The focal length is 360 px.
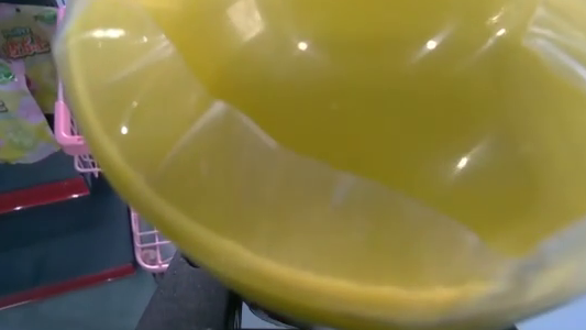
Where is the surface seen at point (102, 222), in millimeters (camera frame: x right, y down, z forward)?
(-548, 167, 1017)

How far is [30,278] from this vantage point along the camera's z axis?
92.0 cm

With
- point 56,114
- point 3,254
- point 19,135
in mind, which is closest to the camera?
point 56,114

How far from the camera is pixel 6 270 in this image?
0.92 metres

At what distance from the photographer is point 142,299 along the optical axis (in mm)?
1041

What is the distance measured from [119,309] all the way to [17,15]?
0.79m

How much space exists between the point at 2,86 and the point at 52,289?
0.63m

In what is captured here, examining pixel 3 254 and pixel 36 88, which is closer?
pixel 36 88

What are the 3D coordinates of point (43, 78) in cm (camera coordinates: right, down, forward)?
(-48.7, -16.9, 69.0)

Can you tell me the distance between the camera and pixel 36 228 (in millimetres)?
979

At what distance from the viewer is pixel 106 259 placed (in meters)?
0.97

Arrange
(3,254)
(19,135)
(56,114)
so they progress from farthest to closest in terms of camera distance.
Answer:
(3,254), (19,135), (56,114)

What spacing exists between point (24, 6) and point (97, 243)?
620mm

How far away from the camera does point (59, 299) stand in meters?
1.00

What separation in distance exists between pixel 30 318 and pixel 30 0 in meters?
0.84

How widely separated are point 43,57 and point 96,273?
57.7 cm

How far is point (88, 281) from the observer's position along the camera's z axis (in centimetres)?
97.1

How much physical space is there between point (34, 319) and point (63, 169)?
58.4 cm

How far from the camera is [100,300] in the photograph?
1021mm

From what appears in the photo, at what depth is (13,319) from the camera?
96.0cm

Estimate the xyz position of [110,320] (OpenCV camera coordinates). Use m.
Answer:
(-0.522, 0.446, 1.003)

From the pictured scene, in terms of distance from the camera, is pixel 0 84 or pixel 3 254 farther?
pixel 3 254
